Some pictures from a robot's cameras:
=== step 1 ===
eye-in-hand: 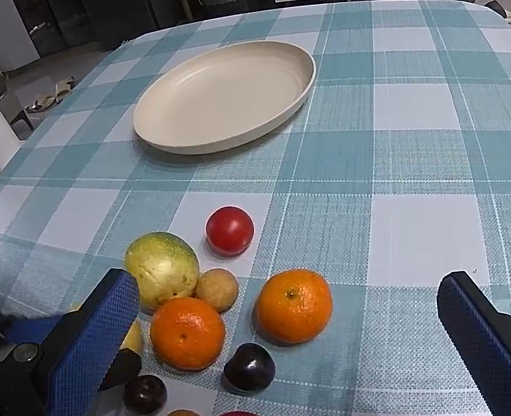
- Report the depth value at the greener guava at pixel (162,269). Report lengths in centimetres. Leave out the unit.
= 19.9
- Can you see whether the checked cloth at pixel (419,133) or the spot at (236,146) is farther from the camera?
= spot at (236,146)
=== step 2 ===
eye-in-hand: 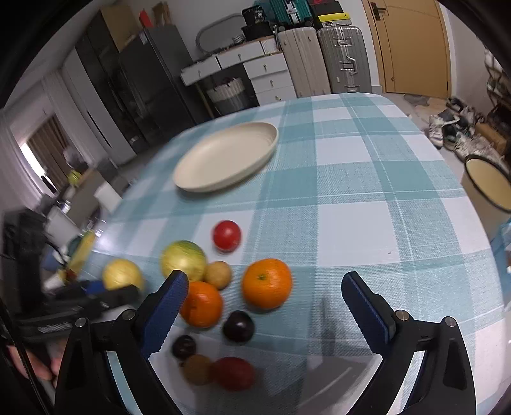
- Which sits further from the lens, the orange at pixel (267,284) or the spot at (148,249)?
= spot at (148,249)
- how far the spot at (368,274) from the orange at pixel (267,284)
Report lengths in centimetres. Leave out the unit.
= 8.5
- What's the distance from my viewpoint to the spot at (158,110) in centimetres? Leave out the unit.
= 172.8
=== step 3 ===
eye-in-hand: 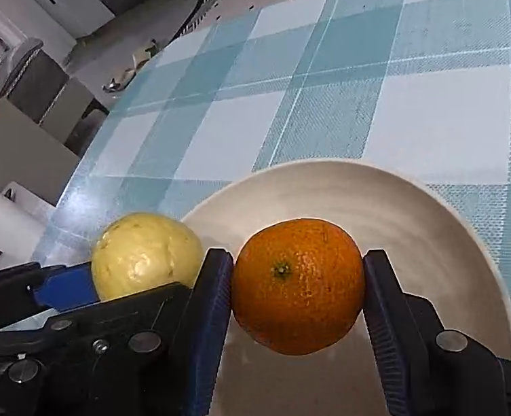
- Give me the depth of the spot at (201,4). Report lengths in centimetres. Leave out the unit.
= 184.5
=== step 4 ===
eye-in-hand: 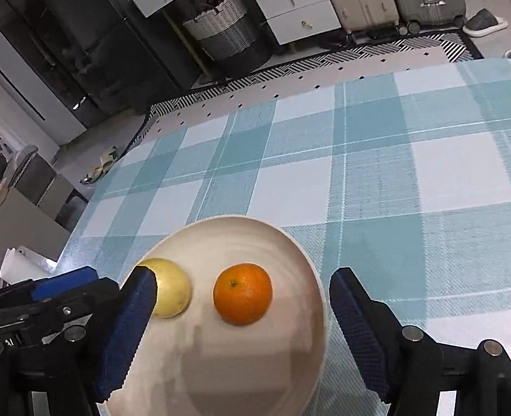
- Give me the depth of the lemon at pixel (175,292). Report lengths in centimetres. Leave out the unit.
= 22.1
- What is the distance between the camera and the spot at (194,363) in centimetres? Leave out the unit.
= 20.1
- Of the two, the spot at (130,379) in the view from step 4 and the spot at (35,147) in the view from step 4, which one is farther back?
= spot at (35,147) in the view from step 4
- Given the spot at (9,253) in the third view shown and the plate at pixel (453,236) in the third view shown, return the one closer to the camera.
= plate at pixel (453,236) in the third view shown
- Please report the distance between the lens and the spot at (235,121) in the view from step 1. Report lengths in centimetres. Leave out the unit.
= 34.5
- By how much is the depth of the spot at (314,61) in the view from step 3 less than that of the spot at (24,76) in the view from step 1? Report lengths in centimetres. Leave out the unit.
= 227.4
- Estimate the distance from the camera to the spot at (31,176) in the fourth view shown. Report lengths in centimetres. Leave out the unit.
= 132.1
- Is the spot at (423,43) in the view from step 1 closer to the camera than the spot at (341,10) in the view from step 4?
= Yes
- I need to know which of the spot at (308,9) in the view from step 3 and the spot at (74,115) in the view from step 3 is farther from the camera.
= spot at (74,115) in the view from step 3
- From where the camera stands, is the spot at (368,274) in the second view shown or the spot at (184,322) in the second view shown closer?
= spot at (368,274) in the second view shown
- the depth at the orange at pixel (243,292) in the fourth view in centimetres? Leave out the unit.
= 18.5
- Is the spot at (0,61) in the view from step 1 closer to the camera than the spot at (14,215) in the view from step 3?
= No
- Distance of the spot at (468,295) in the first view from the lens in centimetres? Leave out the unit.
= 8.8
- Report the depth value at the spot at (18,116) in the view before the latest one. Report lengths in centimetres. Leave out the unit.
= 106.1
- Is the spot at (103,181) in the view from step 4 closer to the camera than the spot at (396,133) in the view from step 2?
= No
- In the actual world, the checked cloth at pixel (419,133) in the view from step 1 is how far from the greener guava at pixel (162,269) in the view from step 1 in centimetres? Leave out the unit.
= 22.6
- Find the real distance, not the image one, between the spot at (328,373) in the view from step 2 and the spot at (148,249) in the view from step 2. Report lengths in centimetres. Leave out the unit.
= 27.2
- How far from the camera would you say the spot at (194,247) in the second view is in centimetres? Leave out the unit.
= 17.4
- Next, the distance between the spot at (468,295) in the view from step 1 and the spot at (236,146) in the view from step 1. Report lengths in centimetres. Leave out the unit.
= 26.2
